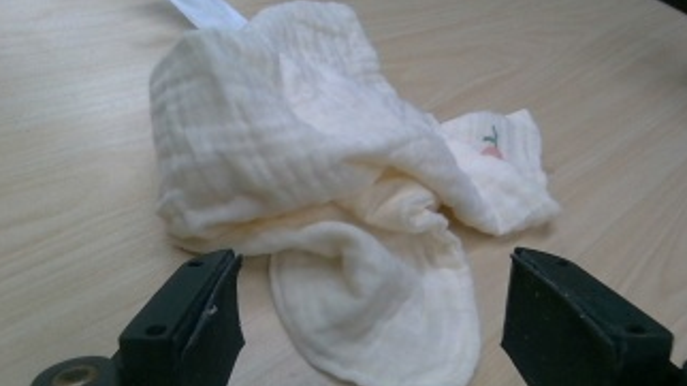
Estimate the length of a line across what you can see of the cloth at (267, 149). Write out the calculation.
Physical span ≈ 13.9 cm
Edge pixels: (151, 82), (468, 267)
Span in the image = √((468 - 151)² + (267 - 82)²) = 367 px
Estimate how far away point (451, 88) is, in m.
0.284
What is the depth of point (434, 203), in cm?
19.2
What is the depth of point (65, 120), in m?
0.202
